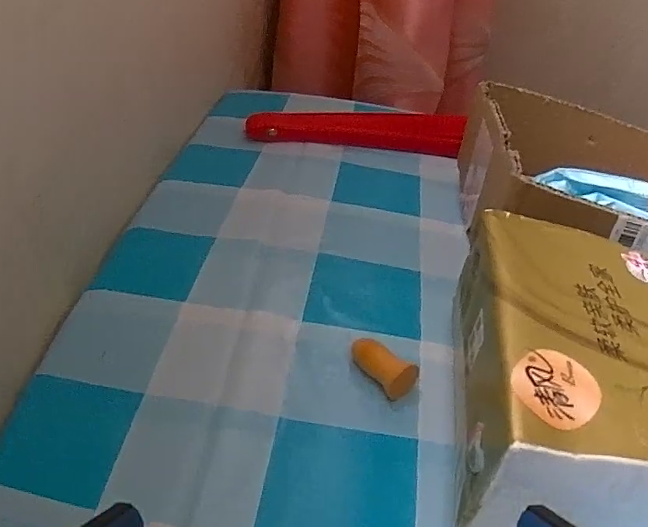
Please determine whether pixel (55,502) is closer to the camera than pixel (200,376).
Yes.

Please determine whether pixel (71,226) is closer to the camera than pixel (582,272).
No.

Not the pixel distance, the real one: how far is pixel (582,272) from pixel (311,503)? No need to be exact.
Estimated: 14cm.

